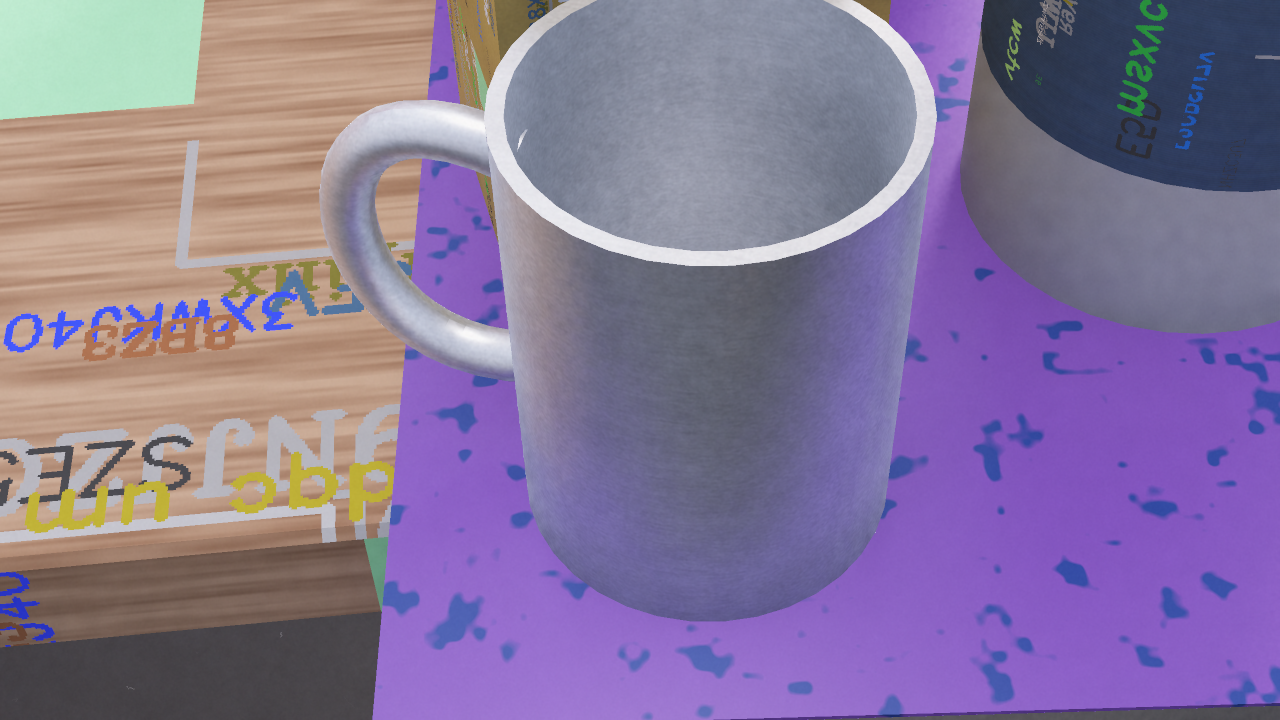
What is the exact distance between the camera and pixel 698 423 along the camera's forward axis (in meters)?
0.28

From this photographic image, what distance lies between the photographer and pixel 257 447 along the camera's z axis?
35.4 cm

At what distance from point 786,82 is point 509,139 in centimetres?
5.4

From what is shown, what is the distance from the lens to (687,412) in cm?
27.9

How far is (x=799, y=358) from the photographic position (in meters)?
0.27

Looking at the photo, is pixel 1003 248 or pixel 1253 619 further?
pixel 1003 248

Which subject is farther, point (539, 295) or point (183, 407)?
point (183, 407)

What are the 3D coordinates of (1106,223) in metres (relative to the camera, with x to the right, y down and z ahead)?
(0.092, -0.027, 0.352)

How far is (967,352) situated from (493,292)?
0.327 feet

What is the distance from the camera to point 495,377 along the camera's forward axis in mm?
336

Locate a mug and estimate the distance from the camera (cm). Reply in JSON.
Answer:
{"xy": [670, 360], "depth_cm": 27.0}

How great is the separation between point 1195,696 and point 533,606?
0.12 metres

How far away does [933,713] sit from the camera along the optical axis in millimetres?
310

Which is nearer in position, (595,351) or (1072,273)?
(595,351)

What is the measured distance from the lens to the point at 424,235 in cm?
39.1

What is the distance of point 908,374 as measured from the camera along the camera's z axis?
0.36 metres

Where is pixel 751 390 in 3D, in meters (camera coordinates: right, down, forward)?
(0.017, 0.005, 0.275)

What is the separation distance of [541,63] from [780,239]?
6.8cm
